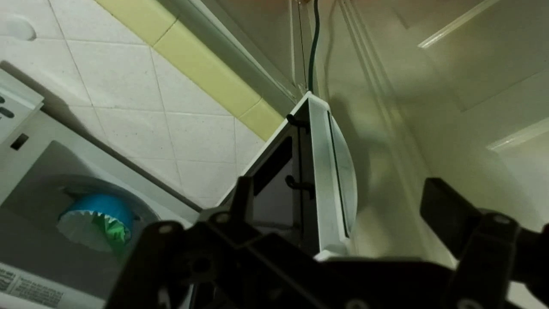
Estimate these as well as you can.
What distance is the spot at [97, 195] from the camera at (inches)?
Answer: 21.1 inches.
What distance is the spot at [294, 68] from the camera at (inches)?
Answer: 27.1 inches.
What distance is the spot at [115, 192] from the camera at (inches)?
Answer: 21.7 inches.
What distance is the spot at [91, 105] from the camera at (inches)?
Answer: 19.1 inches.
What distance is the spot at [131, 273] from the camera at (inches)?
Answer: 3.4 inches.
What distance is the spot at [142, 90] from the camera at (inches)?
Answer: 18.2 inches.
